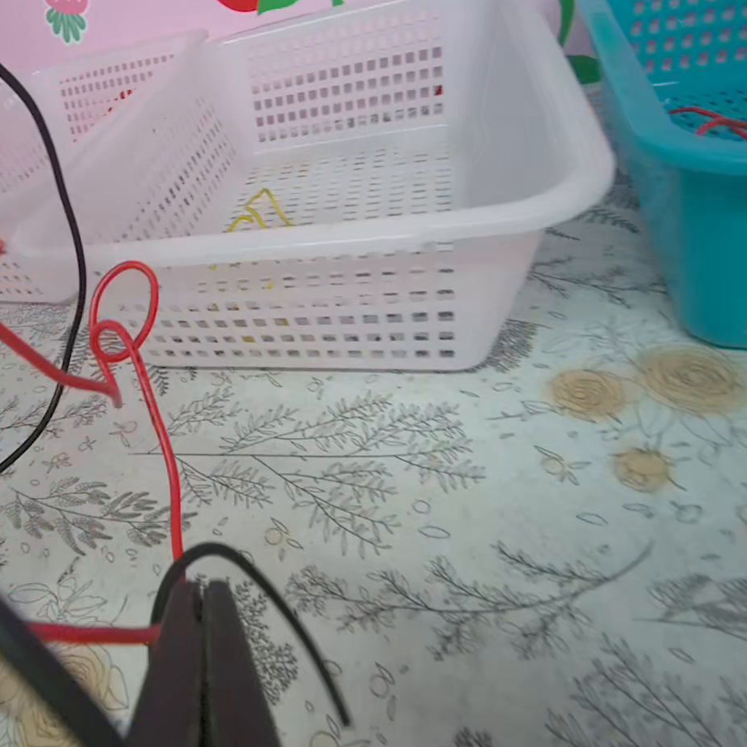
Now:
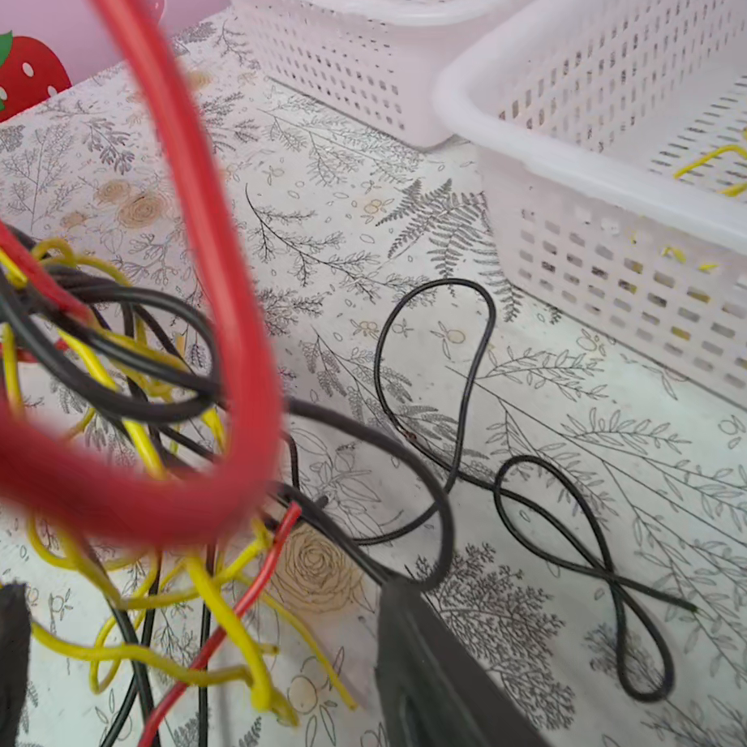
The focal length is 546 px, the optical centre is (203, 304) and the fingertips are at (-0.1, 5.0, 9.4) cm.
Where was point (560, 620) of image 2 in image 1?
[265, 594]
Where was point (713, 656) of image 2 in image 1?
[358, 544]
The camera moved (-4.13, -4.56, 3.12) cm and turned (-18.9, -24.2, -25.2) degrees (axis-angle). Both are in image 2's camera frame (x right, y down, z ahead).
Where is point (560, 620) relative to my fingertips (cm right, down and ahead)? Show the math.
In image 1: (265, 594)
Lens distortion: small
Without the rotation = (265, 594) rotated by (18.9, 24.2, 25.2) degrees = (400, 459)
Parallax in y = 459 - 620 = -161 px
Pixels from centre = 459 - 304 = 155 px
Depth = (focal length * move down - pixels from centre * move ahead) / parallax = (546 * (-4.56) - 155 * 3.12) / (-161) = (-2489.76 - 483.6) / (-161) = -2973.36 / (-161) = 18.5 cm
Right of the camera ~ 12.2 cm
Down from the camera ~ 10.1 cm
From the fingertips = (right, down, depth) - fingertips = (12.2, 10.1, 18.5) - (-0.1, 5.0, 9.4) = (12.3, 5.1, 9.1) cm
Between the fingers? no
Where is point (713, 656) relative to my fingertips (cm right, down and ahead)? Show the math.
In image 1: (358, 544)
Lens distortion: small
Without the rotation = (358, 544) rotated by (18.9, 24.2, 25.2) degrees = (517, 475)
Parallax in x = 517 - 713 = -196 px
Pixels from centre = 517 - 203 = 314 px
Depth = (focal length * move right - pixels from centre * move ahead) / parallax = (546 * (-4.13) - 314 * 3.12) / (-196) = (-2254.98 - 979.68) / (-196) = -3234.66 / (-196) = 16.5 cm
Right of the camera ~ 15.5 cm
Down from the camera ~ 10.0 cm
From the fingertips = (right, down, depth) - fingertips = (15.5, 10.0, 16.5) - (-0.1, 5.0, 9.4) = (15.6, 5.0, 7.1) cm
Between the fingers? no
